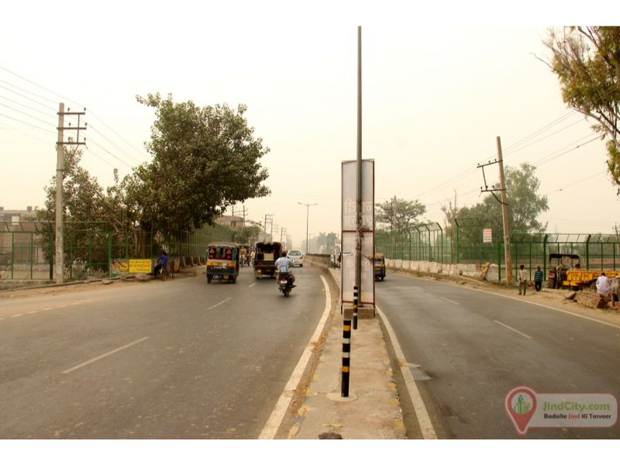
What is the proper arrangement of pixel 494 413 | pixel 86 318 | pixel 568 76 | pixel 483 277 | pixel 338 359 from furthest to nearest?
pixel 483 277 > pixel 568 76 > pixel 86 318 > pixel 338 359 > pixel 494 413

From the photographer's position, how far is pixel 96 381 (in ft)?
21.8

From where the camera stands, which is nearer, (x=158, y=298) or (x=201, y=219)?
(x=158, y=298)

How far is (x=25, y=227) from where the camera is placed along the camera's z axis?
55.4 m

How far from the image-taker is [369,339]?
984 cm

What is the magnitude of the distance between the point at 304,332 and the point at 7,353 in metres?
6.19

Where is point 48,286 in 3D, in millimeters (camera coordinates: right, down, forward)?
(-13307, 2740, 23234)

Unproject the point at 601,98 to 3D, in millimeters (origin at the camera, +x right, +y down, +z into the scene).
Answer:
(10218, -4709, 15992)

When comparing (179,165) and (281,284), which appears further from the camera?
(179,165)

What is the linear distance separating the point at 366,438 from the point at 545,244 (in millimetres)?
30608

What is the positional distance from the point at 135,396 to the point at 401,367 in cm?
437

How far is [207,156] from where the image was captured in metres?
31.7

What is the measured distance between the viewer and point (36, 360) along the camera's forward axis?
25.5ft

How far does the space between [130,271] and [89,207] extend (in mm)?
8738

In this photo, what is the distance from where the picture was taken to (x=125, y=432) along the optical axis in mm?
4824

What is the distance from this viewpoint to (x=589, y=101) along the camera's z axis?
1634cm

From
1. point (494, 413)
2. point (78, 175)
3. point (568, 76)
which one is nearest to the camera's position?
point (494, 413)

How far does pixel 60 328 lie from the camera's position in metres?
10.8

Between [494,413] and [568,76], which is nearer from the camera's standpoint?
[494,413]

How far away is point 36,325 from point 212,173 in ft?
68.1

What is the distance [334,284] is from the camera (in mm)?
24312

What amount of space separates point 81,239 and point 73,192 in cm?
632

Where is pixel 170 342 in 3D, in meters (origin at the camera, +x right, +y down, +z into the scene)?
(-2.92, 2.31, 9.60)
